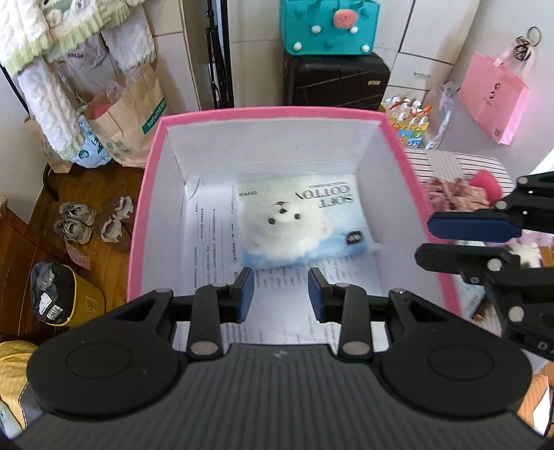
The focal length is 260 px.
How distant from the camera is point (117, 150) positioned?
81.1 cm

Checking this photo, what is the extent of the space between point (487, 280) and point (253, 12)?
95.7 cm

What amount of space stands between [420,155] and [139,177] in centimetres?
113.9

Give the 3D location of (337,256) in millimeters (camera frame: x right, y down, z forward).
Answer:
(57, 42, 246)

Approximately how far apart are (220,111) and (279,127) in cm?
5.4

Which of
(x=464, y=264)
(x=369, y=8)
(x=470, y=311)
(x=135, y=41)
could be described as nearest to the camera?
(x=464, y=264)

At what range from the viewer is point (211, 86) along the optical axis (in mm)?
1181

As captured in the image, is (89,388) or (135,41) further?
(135,41)

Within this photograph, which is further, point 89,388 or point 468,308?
point 468,308

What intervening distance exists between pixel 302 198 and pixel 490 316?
293 millimetres

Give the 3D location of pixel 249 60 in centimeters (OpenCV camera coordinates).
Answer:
(-11.4, -58.8, 86.3)

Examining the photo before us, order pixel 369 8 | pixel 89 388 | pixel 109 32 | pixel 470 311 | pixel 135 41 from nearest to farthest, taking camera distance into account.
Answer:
1. pixel 89 388
2. pixel 470 311
3. pixel 369 8
4. pixel 109 32
5. pixel 135 41

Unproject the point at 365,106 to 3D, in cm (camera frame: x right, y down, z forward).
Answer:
(32.0, -39.5, 85.9)

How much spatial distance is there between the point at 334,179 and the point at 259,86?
0.870 meters

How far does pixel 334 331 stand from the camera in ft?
0.729

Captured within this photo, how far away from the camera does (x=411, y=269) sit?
0.191m

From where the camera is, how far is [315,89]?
30.48 inches

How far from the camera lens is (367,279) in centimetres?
24.8

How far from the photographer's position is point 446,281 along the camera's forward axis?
0.485 ft

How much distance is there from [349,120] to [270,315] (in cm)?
19.4

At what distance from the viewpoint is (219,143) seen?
23.2cm

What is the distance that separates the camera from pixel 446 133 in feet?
3.521

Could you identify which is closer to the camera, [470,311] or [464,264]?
[464,264]
